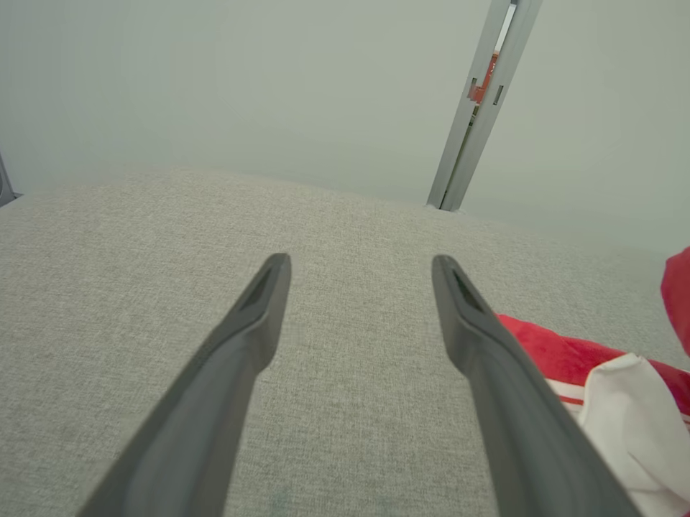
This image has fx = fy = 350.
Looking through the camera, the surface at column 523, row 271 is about 34 cm away.
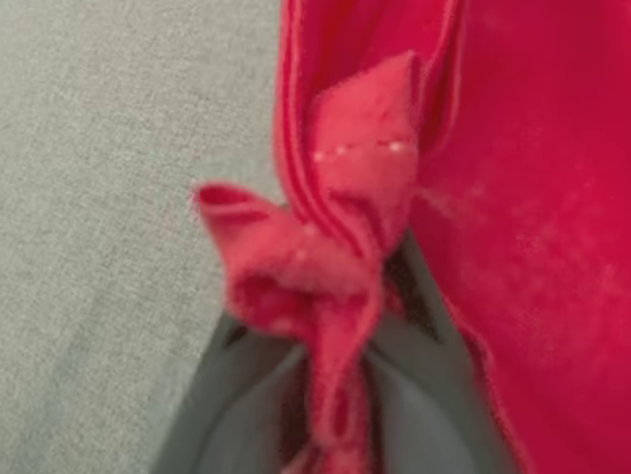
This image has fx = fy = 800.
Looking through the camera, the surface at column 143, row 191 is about 30 cm away.
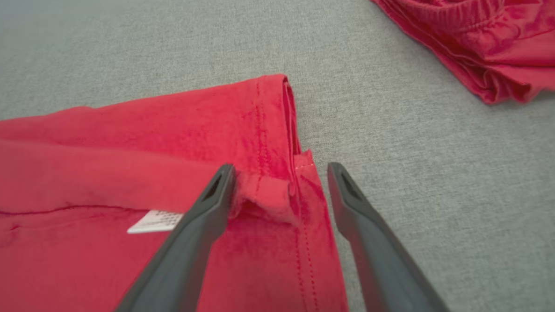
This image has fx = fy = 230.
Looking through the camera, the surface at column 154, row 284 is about 6 cm away.
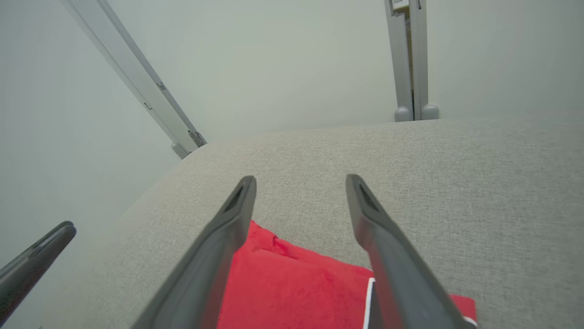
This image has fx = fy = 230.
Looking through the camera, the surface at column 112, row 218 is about 97 cm away.
